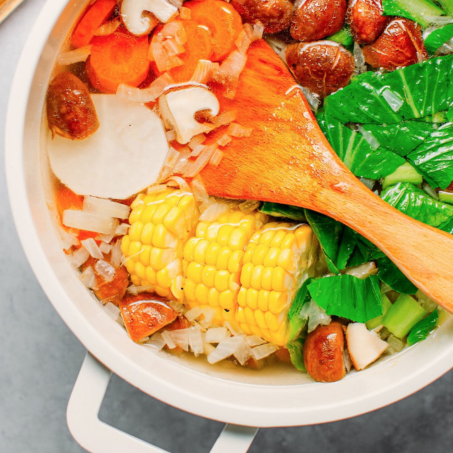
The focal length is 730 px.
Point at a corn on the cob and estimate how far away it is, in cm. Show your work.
Location: (273, 277)
Endpoints: (254, 334), (290, 223)
Size in pixels = sqrt((290 - 254)^2 + (334 - 223)^2) = 117 px
True size: about 4.7 cm
Depth = focal length * true size / size in pixels = 730 * 4.7 / 117 = 29.3 cm
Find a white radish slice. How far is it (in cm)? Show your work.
Location: (112, 151)
Endpoints: (57, 177), (162, 127)
Size in pixels = sqrt((162 - 57)^2 + (177 - 127)^2) = 116 px
True size: about 5.0 cm
Depth = focal length * true size / size in pixels = 730 * 5.0 / 116 = 31.5 cm
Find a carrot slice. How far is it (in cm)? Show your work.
Location: (117, 61)
Endpoints: (88, 79), (147, 43)
Size in pixels = sqrt((147 - 88)^2 + (79 - 43)^2) = 69 px
True size: about 2.9 cm
Depth = focal length * true size / size in pixels = 730 * 2.9 / 69 = 30.7 cm
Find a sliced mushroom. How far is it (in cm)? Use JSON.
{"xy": [144, 4], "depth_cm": 30.8}
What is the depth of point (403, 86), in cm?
30.6
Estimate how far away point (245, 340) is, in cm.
31.6
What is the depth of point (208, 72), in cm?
31.2
